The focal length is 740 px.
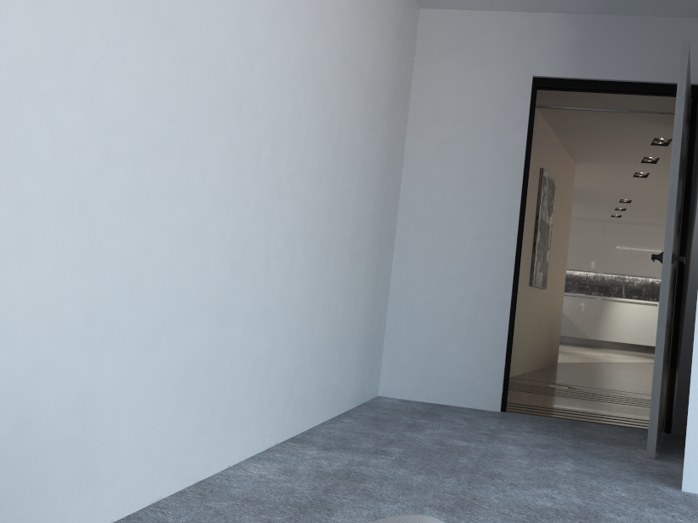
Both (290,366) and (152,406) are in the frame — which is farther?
(290,366)

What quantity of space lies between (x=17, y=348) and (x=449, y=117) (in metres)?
3.52

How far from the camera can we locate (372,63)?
151 inches

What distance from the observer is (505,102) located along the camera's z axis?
4.58 m

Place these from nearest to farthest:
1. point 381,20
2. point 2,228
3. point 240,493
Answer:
point 2,228 → point 240,493 → point 381,20

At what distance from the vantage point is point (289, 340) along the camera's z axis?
10.1 feet

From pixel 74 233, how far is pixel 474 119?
3.33 meters

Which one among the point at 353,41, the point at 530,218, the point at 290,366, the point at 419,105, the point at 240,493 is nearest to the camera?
the point at 240,493

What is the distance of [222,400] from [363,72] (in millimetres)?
1890

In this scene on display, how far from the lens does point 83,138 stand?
1.70 metres

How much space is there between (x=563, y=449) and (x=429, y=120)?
224cm

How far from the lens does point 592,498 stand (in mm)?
2580

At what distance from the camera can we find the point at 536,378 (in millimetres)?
6741

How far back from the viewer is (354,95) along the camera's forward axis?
11.8 ft

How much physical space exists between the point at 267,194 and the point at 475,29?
2.56 metres

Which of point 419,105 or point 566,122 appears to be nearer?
point 419,105

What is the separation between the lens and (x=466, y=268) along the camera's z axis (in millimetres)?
4579

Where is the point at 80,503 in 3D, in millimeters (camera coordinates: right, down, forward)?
(-625, 567, 1836)

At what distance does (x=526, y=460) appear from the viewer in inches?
123

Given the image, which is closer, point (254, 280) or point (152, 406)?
point (152, 406)

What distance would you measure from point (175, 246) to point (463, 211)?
2761mm

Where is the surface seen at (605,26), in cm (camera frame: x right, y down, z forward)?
(158, -145, 443)

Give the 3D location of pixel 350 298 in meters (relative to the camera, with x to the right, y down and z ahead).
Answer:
(0.01, 0.19, 3.87)
